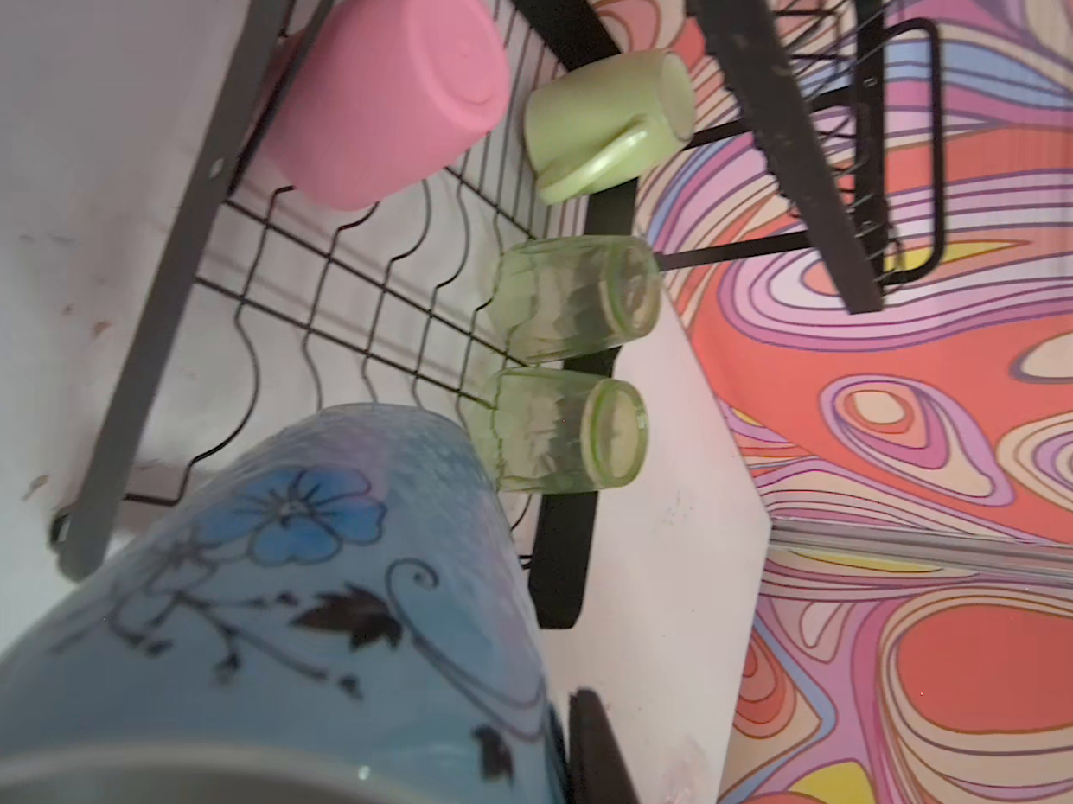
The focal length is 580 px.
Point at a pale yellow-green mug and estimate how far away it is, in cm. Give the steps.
Position in the image: (609, 119)
Edge pixels: (527, 149), (693, 94)
Size in the image = √((693 − 527)² + (149 − 94)²) = 175 px
Actual size ≈ 12.0 cm
Distance = focal length × actual size / size in the image = 580 × 12.0 / 175 = 39.8 cm
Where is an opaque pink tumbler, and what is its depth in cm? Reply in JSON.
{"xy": [396, 94], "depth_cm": 23.0}
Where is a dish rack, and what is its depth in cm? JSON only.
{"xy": [339, 303], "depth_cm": 31.0}
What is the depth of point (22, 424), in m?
0.23
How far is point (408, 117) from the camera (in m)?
0.24
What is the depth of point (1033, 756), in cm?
65.1
